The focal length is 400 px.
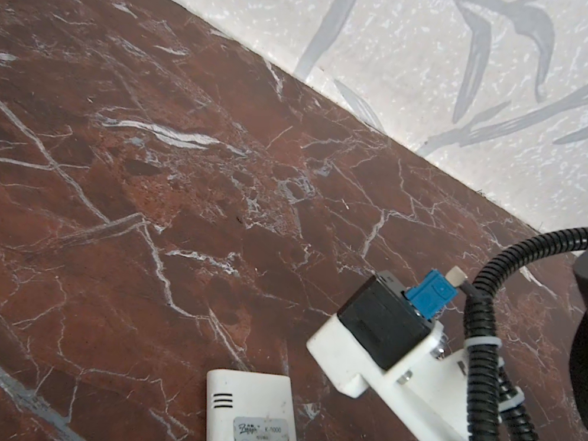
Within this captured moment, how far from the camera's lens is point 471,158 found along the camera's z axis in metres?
0.604

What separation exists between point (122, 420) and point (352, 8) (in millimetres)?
463

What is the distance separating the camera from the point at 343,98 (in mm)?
555

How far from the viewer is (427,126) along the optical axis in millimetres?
578

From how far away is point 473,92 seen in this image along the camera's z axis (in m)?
0.545

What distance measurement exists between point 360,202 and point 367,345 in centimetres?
26.8

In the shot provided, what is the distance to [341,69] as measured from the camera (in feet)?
1.751

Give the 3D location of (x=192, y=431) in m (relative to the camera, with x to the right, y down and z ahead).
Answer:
(-0.059, 0.113, 0.214)

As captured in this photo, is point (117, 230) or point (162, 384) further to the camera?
point (117, 230)

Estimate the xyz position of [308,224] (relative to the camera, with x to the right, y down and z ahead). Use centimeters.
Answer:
(1.0, 0.5, 36.3)

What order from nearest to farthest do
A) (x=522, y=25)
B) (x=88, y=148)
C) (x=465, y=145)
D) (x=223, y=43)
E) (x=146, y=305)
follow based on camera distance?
(x=146, y=305), (x=88, y=148), (x=223, y=43), (x=522, y=25), (x=465, y=145)

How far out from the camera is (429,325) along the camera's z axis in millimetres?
167

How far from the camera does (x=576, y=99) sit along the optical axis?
545mm

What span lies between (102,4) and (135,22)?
0.031m

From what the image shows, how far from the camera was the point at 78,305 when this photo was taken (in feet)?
0.707

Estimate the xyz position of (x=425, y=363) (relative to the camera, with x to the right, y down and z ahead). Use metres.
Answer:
(0.055, 0.058, 0.172)

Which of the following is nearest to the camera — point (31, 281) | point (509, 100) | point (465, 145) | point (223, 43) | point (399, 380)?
point (399, 380)

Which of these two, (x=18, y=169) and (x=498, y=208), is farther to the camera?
(x=498, y=208)

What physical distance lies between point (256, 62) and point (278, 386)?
13.75 inches

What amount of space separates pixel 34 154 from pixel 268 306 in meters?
0.188

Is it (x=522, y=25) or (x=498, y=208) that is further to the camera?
(x=498, y=208)

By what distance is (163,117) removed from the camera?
0.339 m

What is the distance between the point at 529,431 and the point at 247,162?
0.276 metres
